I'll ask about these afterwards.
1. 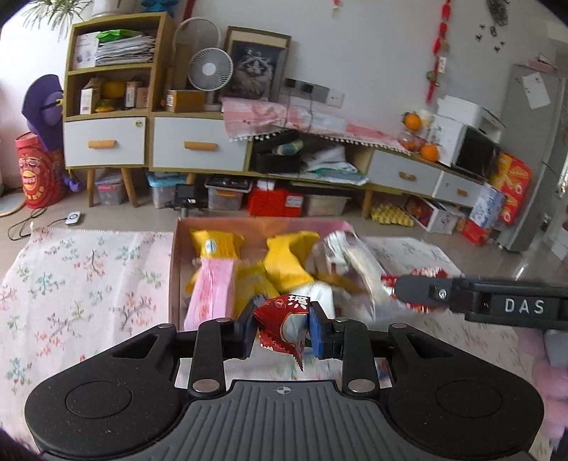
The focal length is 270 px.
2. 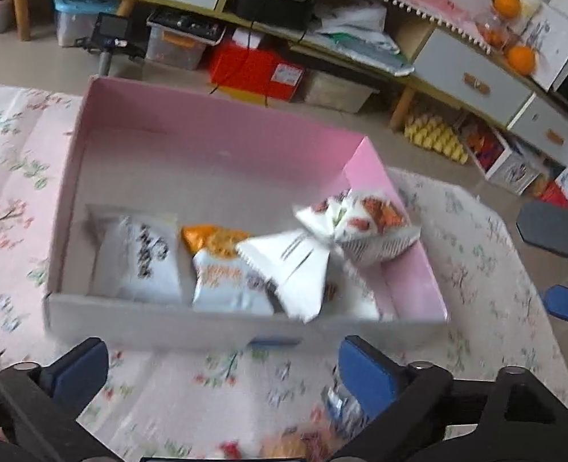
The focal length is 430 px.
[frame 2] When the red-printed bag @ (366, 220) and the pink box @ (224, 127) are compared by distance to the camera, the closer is the red-printed bag.
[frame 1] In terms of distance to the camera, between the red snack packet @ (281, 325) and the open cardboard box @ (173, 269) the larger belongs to the open cardboard box.
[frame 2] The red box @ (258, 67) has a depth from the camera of 102.9 centimetres.
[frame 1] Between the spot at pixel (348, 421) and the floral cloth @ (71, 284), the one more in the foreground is the spot at pixel (348, 421).
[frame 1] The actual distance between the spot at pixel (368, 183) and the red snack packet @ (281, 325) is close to 115.4 centimetres.
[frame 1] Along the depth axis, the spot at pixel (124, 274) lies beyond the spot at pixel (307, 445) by 23.9 centimetres.
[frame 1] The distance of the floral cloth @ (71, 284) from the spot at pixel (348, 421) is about 33.3 centimetres.
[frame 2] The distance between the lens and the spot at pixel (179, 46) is 97.6 centimetres.
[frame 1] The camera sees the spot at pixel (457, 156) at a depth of 114.3 centimetres.
